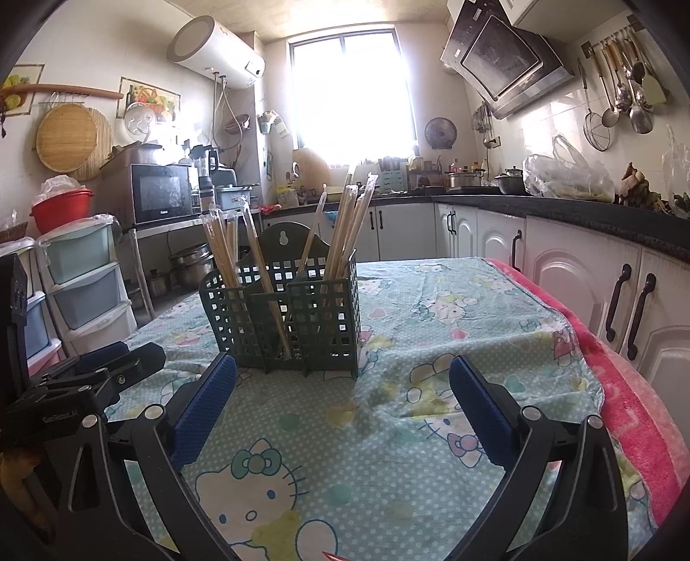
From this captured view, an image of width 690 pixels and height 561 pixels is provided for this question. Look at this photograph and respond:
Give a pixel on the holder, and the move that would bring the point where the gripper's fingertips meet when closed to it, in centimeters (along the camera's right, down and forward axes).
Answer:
[285,319], offset (-6.2, 0.1, 14.3)

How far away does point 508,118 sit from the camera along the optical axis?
4.123ft

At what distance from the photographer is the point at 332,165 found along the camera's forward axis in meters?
2.283

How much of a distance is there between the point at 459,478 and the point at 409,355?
0.156 meters

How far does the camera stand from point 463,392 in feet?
0.300

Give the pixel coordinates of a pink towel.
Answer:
(625,410)

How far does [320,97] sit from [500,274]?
2.479m

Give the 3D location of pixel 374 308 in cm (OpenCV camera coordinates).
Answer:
(5.3, 4.0, 43.2)

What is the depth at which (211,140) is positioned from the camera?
1711 millimetres

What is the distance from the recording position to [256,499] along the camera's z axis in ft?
0.432

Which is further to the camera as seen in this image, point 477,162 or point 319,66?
point 319,66

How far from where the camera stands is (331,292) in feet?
0.828

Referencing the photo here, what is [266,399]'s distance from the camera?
244 millimetres

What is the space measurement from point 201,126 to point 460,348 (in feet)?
7.242

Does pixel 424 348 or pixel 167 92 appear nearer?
pixel 424 348

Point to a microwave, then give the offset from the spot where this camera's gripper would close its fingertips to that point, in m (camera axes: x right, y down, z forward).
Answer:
(162, 192), offset (-0.804, -0.443, 0.798)

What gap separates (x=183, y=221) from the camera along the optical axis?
1.088 metres

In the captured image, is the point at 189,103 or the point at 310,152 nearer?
the point at 189,103

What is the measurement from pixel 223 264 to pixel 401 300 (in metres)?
0.291

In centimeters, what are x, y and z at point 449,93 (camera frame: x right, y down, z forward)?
(97.4, -174.8, 182.0)
